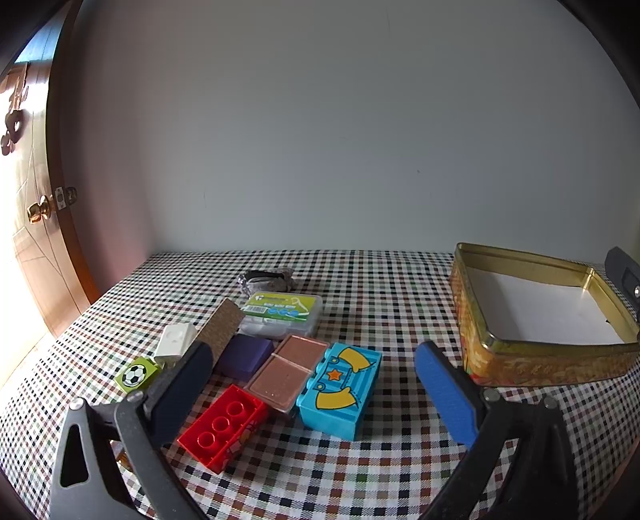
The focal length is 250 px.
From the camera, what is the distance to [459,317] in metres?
0.23

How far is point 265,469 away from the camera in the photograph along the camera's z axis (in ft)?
0.41

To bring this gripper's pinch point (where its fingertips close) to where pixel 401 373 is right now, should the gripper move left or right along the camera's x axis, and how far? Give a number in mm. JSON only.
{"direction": "right", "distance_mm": 77}

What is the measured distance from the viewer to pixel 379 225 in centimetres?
38.7

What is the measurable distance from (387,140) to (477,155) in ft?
0.50

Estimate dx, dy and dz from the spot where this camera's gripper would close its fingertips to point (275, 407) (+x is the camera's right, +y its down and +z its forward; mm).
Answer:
(-27, 59, 21)

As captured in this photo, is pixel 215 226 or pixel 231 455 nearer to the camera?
pixel 231 455

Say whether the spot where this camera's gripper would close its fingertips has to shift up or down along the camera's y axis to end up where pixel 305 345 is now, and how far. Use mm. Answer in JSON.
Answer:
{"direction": "down", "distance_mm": 26}

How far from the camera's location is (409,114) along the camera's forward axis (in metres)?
0.29

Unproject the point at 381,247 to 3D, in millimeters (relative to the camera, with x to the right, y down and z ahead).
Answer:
(114, -42, 404)

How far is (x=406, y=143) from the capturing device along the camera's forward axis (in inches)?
12.31

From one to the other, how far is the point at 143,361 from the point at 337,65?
1.434ft

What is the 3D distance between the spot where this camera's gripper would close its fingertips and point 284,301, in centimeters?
12.3

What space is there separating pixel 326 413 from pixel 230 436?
0.07 m

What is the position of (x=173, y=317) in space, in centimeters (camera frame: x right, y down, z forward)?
(-18.3, 6.0, 28.0)

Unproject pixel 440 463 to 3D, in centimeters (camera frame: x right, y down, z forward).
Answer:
(8.9, 13.4, 11.6)

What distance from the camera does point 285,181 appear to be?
0.38 m

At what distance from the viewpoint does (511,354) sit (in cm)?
13.4

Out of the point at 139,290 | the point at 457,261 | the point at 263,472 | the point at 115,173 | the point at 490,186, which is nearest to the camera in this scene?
the point at 263,472

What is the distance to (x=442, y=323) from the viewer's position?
24.2 centimetres

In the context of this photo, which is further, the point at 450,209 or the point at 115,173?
the point at 115,173

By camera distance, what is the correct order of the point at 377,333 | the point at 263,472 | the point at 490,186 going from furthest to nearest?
1. the point at 490,186
2. the point at 377,333
3. the point at 263,472

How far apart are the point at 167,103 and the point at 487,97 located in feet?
1.81

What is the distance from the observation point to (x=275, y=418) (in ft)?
0.54

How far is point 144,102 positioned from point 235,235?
0.35 metres

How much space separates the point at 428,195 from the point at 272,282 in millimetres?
272

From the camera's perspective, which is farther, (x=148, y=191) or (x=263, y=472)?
(x=148, y=191)
